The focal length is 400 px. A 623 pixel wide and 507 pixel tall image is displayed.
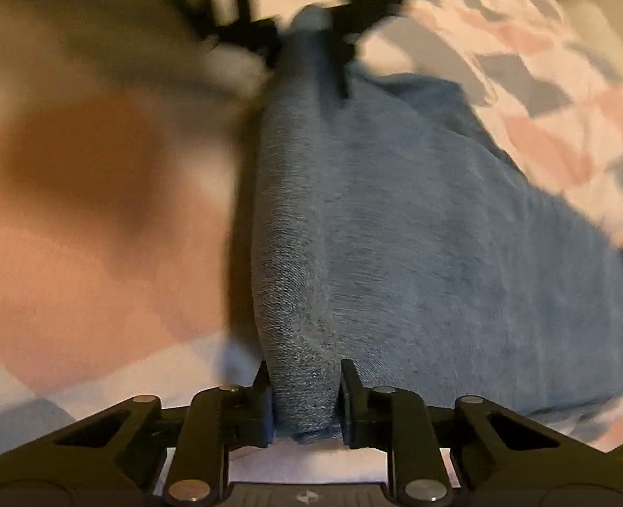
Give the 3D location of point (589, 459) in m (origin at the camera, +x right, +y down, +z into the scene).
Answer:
(0.052, 0.037, 0.053)

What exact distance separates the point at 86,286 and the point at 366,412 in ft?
0.337

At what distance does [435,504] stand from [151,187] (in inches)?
5.86

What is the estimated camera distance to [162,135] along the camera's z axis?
16.4 cm

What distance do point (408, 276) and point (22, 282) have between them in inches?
6.46

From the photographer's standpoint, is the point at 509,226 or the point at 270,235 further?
the point at 509,226

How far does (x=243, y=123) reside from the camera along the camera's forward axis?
191mm

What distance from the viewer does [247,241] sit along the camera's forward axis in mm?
170

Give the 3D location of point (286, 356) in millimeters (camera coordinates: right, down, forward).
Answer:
(-8, 31, 118)

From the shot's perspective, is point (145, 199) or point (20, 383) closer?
point (20, 383)

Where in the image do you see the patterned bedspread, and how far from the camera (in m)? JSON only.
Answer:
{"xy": [574, 55], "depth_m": 0.520}

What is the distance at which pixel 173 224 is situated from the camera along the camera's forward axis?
0.154 meters

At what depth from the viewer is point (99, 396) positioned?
11.4cm

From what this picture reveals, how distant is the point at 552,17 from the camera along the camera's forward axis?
619mm

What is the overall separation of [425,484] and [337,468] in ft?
0.360

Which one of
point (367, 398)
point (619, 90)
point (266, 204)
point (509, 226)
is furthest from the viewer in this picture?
point (619, 90)

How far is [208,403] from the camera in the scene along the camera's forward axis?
8.7cm

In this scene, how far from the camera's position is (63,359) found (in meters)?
0.112
